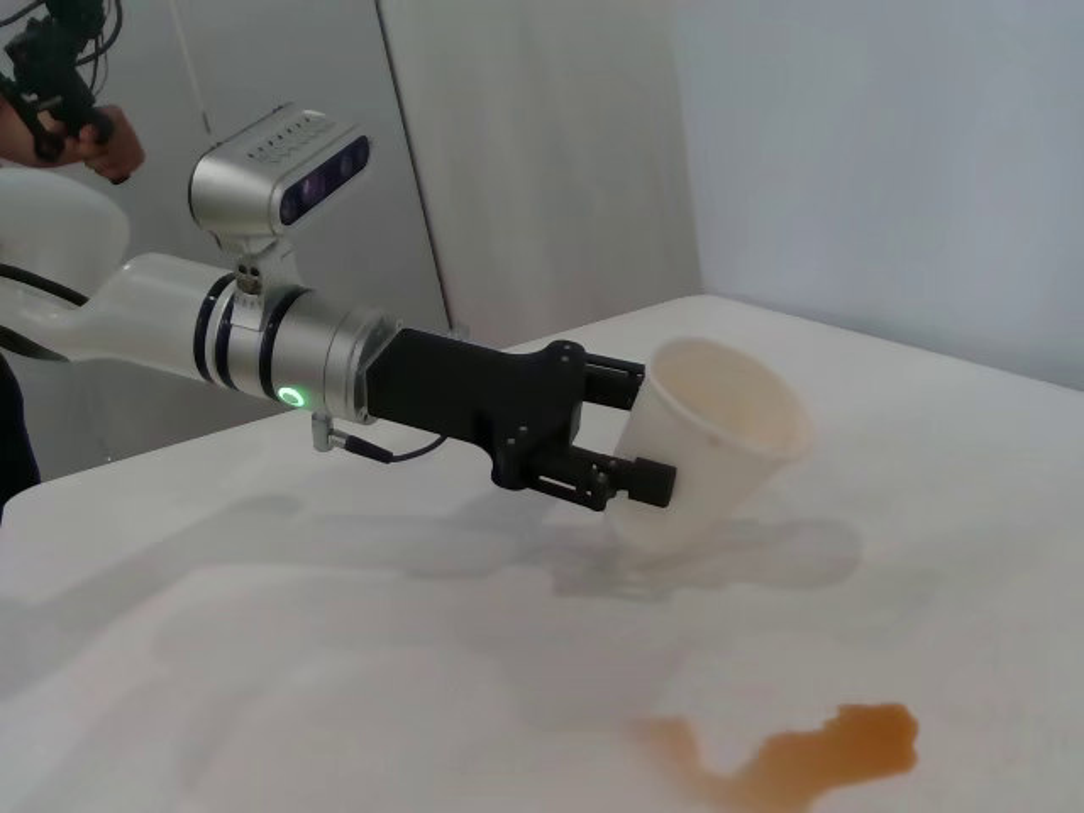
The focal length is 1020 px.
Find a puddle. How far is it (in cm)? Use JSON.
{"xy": [796, 752], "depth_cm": 34.6}
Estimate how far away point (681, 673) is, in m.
0.398
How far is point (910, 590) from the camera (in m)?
0.425
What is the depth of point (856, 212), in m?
0.708
